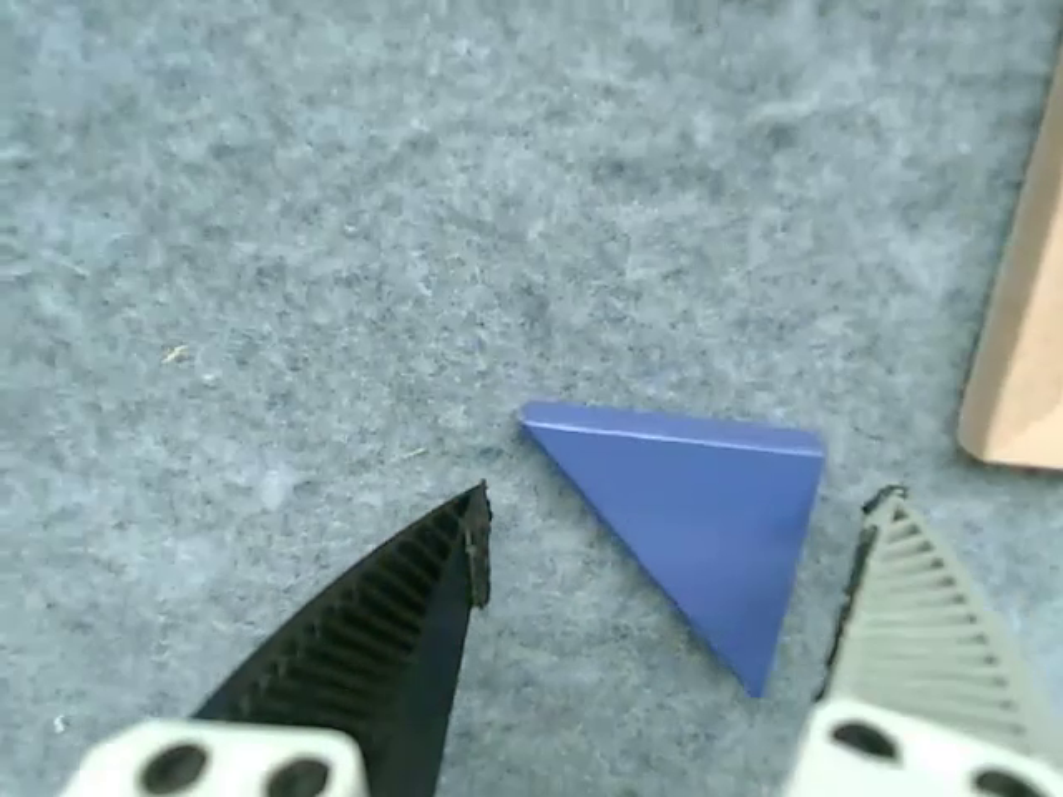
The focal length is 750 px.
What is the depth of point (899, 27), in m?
0.100
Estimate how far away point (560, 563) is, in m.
0.130
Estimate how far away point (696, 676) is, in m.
0.137
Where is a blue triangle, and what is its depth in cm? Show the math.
Pixel: (690, 507)
Endpoints: (636, 555), (785, 428)
Size in the image = sqrt((785 - 636)**2 + (555 - 428)**2) = 196 px
True size ~ 3.1 cm
Depth = focal length * true size / size in the image = 750 * 3.1 / 196 = 11.9 cm
